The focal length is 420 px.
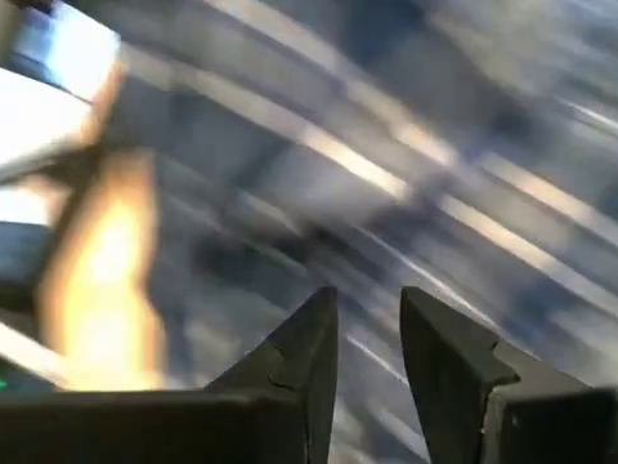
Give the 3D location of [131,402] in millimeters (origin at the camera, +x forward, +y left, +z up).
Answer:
(36, 15, -15)

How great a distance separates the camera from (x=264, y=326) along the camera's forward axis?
0.255m

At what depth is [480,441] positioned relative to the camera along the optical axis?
60 millimetres

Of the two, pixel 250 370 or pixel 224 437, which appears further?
pixel 250 370

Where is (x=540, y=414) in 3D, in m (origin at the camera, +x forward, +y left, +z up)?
(0.045, -0.026, -0.021)

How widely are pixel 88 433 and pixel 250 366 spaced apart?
0.032 metres

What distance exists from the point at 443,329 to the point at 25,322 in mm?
559

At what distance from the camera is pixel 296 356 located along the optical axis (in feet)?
0.223

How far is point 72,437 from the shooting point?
0.035 metres

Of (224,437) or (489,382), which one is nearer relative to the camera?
(224,437)

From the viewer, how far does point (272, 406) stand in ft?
0.135

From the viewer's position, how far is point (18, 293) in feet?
1.676

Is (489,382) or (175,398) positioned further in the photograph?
(489,382)

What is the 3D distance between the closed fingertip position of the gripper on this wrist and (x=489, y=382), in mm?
51

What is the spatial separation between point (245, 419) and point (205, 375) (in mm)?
272

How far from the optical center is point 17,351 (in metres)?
0.471

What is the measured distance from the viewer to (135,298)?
38.9cm

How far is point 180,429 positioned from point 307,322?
0.048m

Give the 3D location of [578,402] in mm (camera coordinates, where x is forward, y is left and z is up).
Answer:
(39, -27, -17)

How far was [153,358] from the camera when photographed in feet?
1.160

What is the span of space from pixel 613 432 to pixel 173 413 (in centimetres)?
3.8

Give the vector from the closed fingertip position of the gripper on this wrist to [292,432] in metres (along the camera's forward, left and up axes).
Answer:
(-0.060, 0.019, -0.004)

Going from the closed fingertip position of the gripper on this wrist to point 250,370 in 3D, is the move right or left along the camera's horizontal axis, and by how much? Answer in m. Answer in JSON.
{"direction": "left", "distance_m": 0.026}
